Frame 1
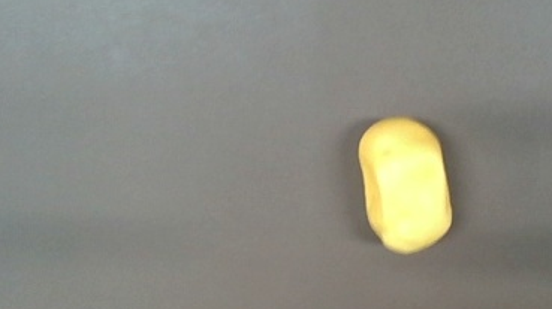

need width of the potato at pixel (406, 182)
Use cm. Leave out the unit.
5.7
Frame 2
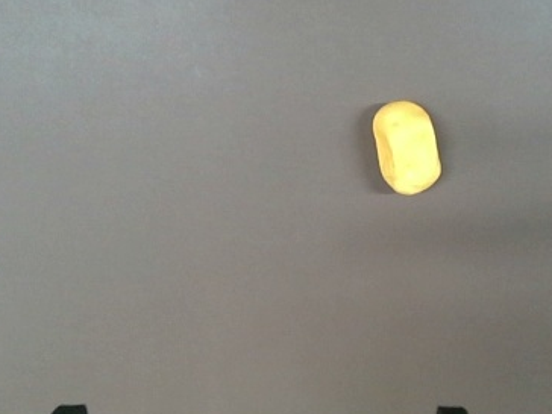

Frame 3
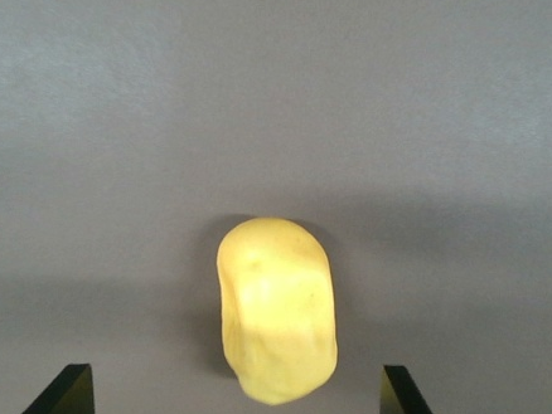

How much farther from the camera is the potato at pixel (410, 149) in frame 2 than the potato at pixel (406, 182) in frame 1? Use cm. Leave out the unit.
18.4
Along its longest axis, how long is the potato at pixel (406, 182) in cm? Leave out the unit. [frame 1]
9.1
